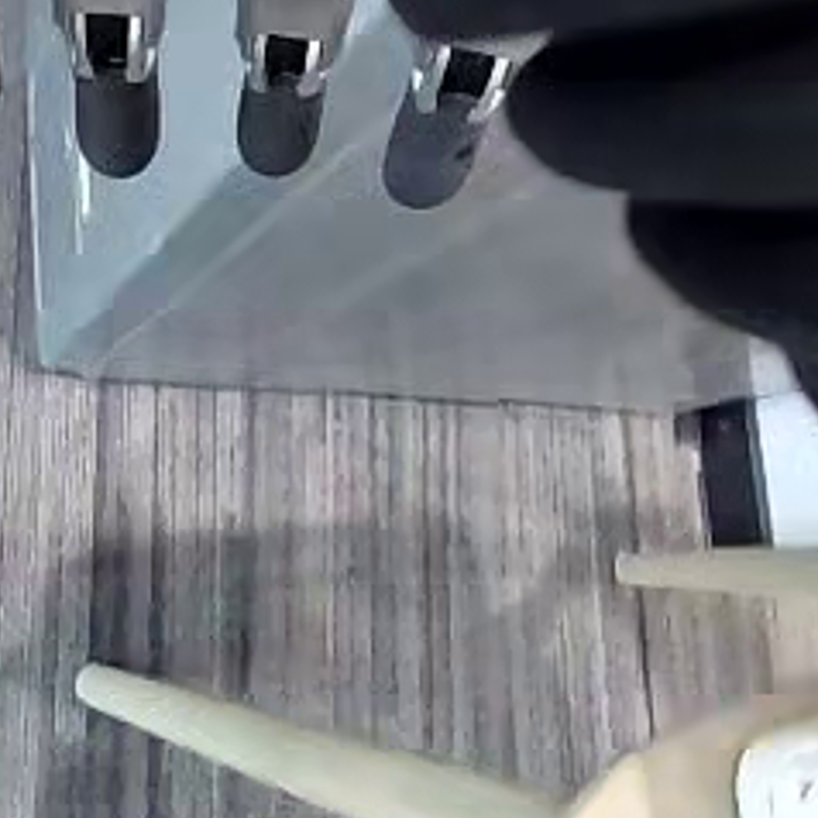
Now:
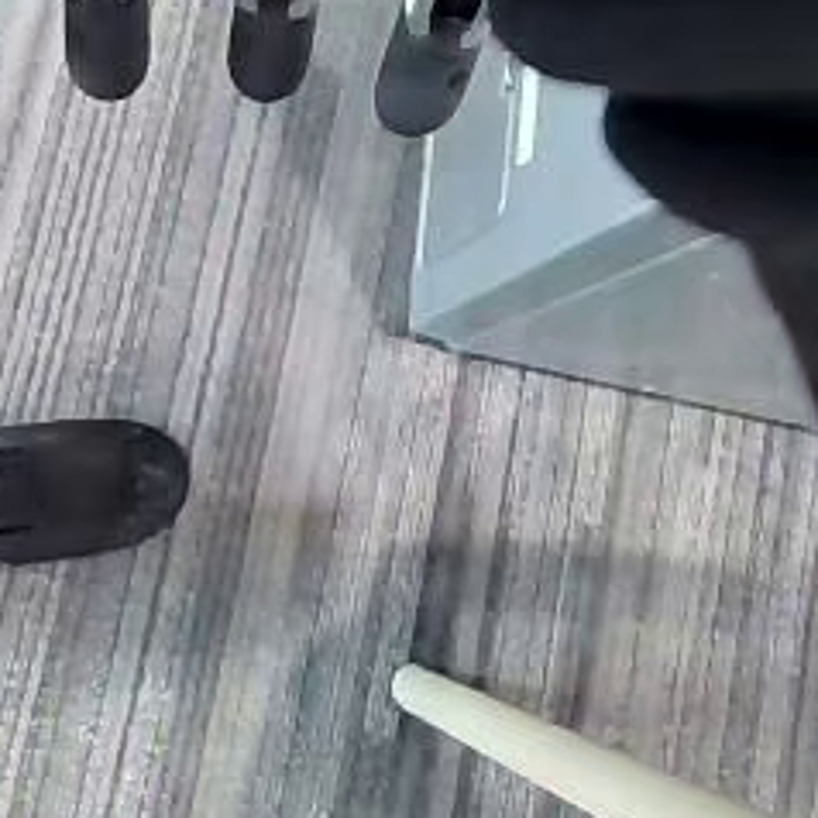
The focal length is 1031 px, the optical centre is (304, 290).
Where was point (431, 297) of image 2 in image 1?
[58, 328]
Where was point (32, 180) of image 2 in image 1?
out of view
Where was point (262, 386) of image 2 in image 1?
out of view
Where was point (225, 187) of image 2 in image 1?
out of view
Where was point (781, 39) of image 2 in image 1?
on the gripper
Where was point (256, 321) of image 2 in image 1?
out of view
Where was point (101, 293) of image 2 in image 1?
out of view
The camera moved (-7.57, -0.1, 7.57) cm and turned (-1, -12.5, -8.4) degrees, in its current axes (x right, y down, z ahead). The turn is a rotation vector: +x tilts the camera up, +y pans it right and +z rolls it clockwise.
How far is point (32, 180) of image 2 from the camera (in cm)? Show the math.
Same point in image 1: out of view, so can't triangulate
Estimated depth ≈ 54.4 cm
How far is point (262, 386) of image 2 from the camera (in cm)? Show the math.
Same point in image 1: out of view, so can't triangulate
Estimated depth ≈ 55.1 cm
